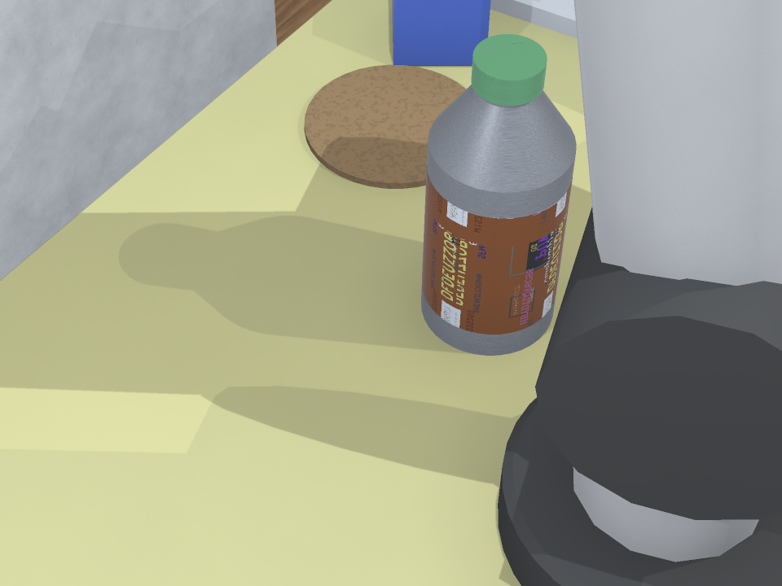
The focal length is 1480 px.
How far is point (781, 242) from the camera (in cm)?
45.3
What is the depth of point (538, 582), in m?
0.583
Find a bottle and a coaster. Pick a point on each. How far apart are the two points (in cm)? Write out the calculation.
Bottle: pixel (496, 203), depth ≈ 61.5 cm
Coaster: pixel (378, 124), depth ≈ 79.0 cm
Offset in the image plane ≈ 7.3 cm
Depth offset = 79.0 - 61.5 = 17.5 cm
Total distance = sqrt(offset in the image plane^2 + depth offset^2) = sqrt(7.3^2 + 17.5^2) = 19.0 cm
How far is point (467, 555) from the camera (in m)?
0.613
